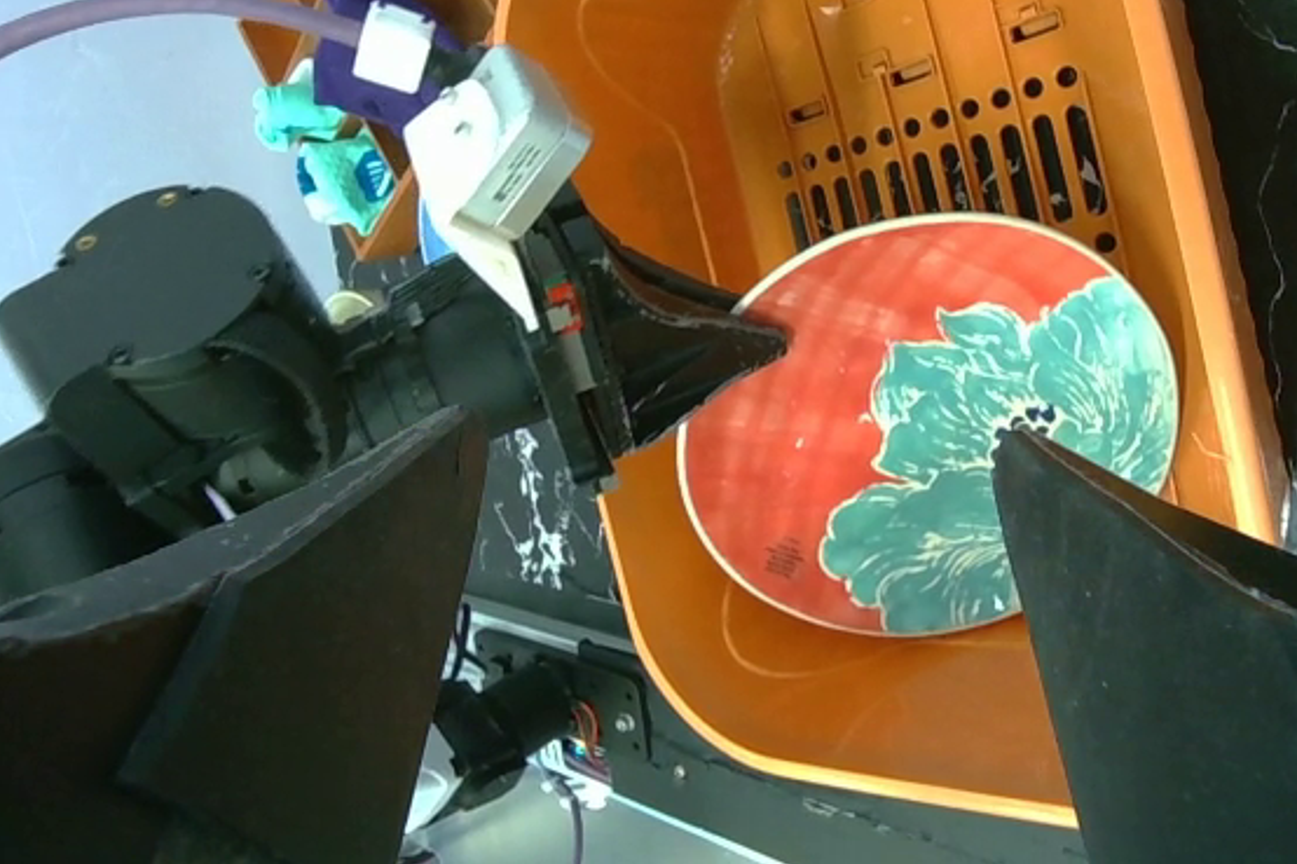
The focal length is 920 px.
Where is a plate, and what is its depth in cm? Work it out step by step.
Location: (946, 333)
Edge pixels: (734, 576), (1107, 264)
Size in the image = sqrt((1107 - 734)^2 + (576 - 264)^2) = 486 px
Physical size ≈ 20.8 cm
Depth = focal length * physical size / size in the image = 920 * 20.8 / 486 = 39.4 cm
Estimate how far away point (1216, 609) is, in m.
0.079
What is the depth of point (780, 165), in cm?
51.1
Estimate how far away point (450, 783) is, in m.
0.618
